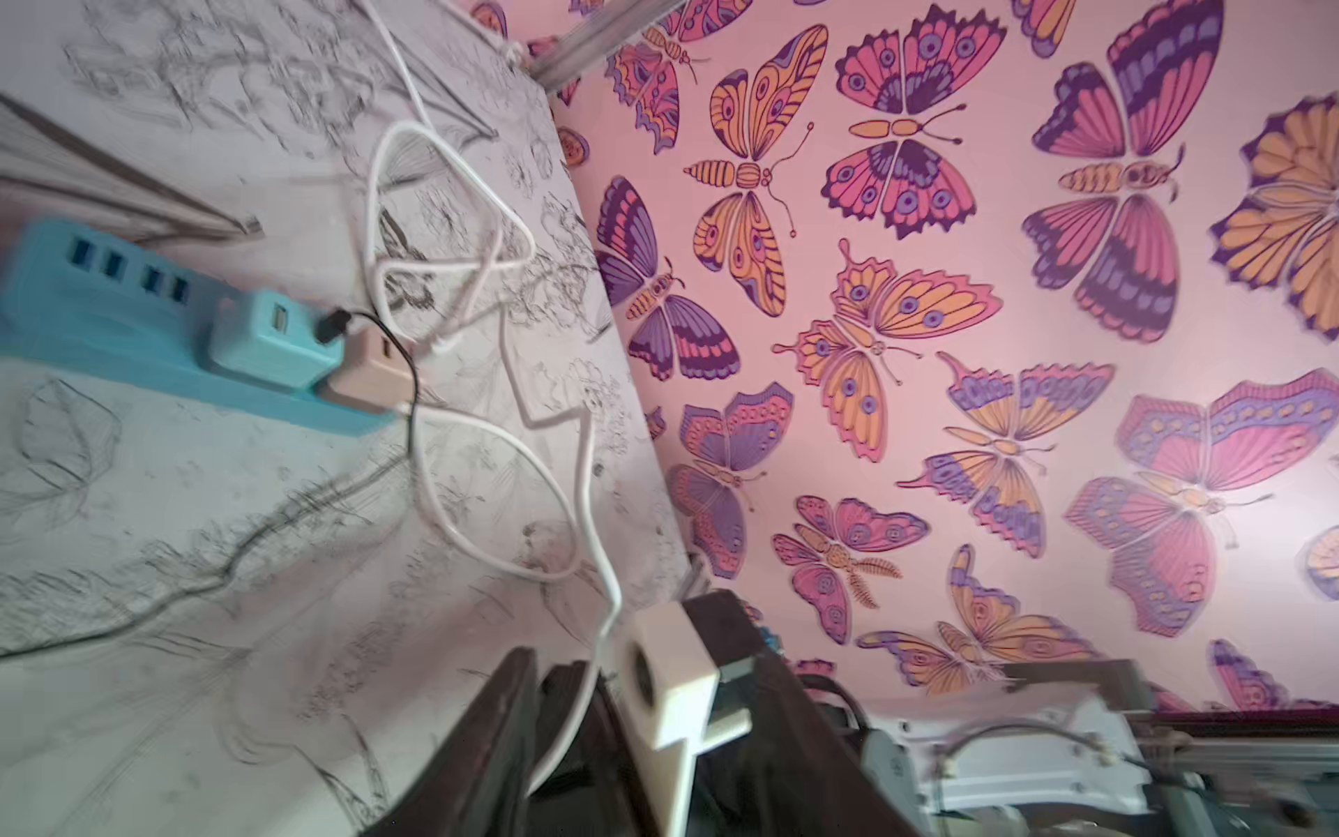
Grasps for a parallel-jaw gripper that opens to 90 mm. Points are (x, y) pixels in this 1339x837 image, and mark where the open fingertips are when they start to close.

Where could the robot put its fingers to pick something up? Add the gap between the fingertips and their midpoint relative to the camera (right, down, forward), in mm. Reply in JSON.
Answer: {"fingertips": [[563, 448], [574, 520]], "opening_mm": 68, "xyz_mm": [-78, 68, 468]}

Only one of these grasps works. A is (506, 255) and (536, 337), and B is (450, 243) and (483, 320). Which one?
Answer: B

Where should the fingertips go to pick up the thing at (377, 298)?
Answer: [[451, 251], [476, 319]]

